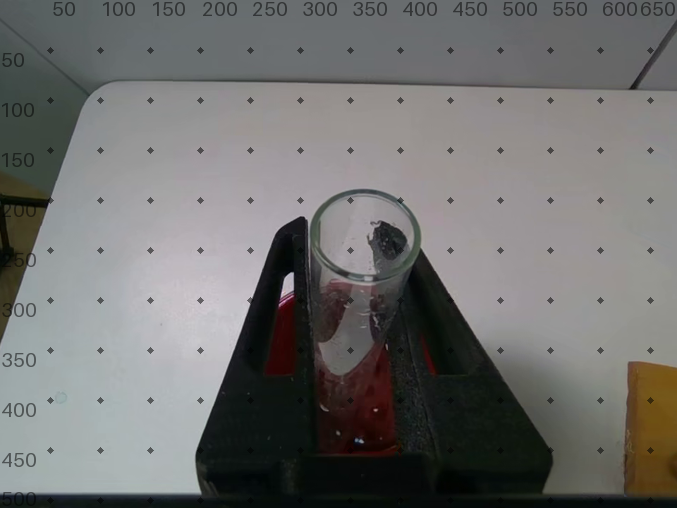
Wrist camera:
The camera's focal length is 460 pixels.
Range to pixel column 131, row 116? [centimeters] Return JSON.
{"estimate_cm": 35.1}
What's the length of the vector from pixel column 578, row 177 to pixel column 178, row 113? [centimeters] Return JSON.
{"estimate_cm": 27.9}
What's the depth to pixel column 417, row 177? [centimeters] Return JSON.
{"estimate_cm": 29.2}
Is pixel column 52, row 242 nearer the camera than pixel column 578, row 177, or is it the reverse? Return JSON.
{"estimate": "pixel column 578, row 177"}
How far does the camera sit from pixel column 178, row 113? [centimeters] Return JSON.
{"estimate_cm": 34.3}
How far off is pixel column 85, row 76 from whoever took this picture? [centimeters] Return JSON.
{"estimate_cm": 36.2}
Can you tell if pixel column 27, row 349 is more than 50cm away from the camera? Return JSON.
{"estimate": false}
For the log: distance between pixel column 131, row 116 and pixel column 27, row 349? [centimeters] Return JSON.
{"estimate_cm": 19.2}
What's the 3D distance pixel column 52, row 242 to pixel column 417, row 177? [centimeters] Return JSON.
{"estimate_cm": 27.3}
